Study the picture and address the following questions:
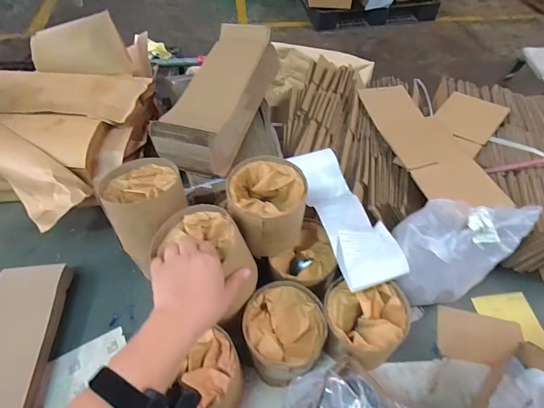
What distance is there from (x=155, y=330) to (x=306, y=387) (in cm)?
21.6

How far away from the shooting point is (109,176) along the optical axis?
20.74 inches

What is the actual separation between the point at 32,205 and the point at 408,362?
71.4 centimetres

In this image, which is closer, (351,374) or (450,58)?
(351,374)

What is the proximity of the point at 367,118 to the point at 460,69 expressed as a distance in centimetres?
191.7

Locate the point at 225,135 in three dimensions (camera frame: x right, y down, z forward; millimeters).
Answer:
(-83, -122, 602)

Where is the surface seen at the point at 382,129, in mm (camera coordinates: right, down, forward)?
(228, -153, 694)

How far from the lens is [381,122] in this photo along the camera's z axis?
2.318 ft

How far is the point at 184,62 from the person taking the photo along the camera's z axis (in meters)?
1.127

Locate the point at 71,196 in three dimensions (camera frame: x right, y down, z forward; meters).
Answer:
(-0.354, -0.014, 0.596)

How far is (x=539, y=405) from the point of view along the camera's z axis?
45.1 centimetres

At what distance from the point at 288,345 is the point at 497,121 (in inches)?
23.22

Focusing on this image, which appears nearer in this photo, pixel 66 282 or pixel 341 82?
pixel 66 282

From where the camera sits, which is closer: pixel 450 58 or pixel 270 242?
pixel 270 242

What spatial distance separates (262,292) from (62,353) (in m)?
0.365

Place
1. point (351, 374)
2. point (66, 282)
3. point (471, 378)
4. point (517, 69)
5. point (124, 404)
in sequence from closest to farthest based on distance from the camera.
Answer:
point (124, 404)
point (351, 374)
point (471, 378)
point (66, 282)
point (517, 69)

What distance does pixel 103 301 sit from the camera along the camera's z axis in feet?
2.040

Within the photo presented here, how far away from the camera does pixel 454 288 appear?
52.7cm

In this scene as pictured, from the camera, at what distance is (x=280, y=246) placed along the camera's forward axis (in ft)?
1.776

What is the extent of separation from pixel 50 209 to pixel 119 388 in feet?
1.422

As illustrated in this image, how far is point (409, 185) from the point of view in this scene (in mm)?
610

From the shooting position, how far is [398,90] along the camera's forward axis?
0.751 metres

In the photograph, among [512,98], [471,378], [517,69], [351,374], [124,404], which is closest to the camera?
[124,404]
